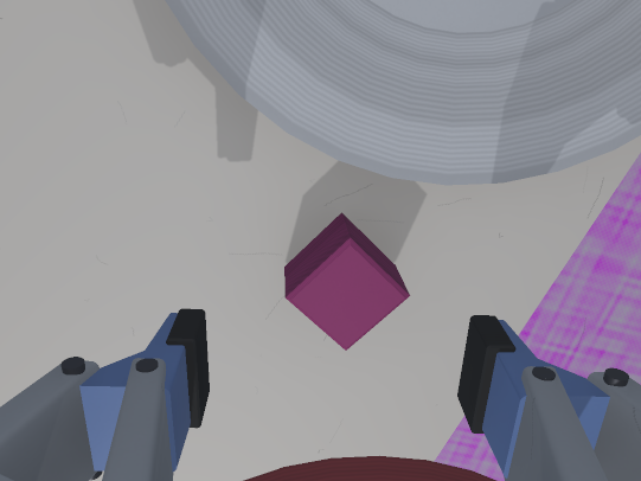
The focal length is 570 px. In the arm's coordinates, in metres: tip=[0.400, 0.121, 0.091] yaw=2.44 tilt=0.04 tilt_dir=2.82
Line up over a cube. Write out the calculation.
Cube: at (344, 282)
Spot straight below the gripper: (327, 309)
Gap right in the image ≈ 0.004 m
Gap up in the image ≈ 0.009 m
Image right, in the arm's axes = (cos(yaw), sin(yaw)) = (cos(2.44), sin(2.44)) = (-0.764, 0.645)
Image up, in the arm's axes = (-sin(yaw), cos(yaw)) = (-0.645, -0.764)
Move = gap right · image right + gap up · image up = 0.004 · (-0.764, 0.645) + 0.009 · (-0.645, -0.764) = (-0.009, -0.004) m
Goal = tip + move = (0.400, 0.121) + (-0.009, -0.004) = (0.391, 0.117) m
Distance to move = √((-0.009)² + (-0.004)²) = 0.010 m
Lined up before the move (within 0.02 m)? 0.010 < 0.02, so yes
